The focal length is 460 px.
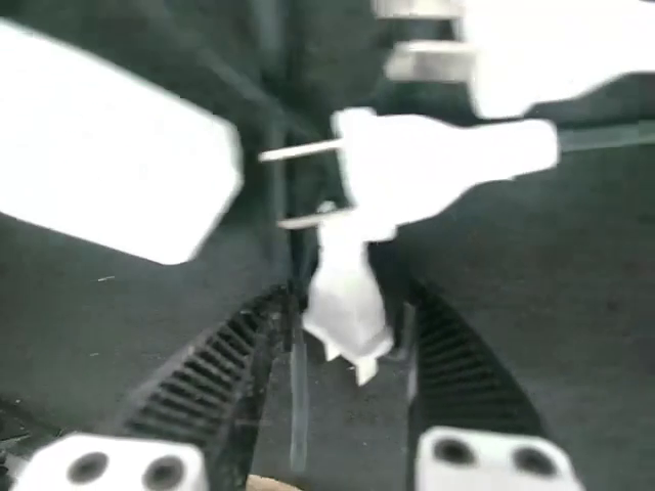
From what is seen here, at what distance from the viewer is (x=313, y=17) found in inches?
3.33

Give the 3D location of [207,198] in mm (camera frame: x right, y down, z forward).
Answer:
(-24, -9, 99)

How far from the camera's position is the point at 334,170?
0.105 metres

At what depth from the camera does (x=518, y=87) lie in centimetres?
8.6

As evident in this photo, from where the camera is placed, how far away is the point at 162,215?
0.315ft

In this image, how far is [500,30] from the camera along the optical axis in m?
0.082

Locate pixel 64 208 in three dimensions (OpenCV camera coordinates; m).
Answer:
(-0.049, -0.006, 0.088)

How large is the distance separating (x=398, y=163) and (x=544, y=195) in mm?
37

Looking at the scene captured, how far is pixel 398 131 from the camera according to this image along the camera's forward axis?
3.63 inches

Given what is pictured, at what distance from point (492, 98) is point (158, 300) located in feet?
0.342

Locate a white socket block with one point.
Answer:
[103, 163]

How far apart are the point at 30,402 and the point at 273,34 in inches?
6.89

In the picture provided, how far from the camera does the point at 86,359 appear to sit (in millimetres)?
160

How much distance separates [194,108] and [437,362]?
7.4 centimetres

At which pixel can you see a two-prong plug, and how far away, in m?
[440,159], 0.092 m

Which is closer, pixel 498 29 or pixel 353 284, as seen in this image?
pixel 498 29

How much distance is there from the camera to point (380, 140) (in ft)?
0.303

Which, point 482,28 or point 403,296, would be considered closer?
point 482,28

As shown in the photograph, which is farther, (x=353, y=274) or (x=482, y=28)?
(x=353, y=274)
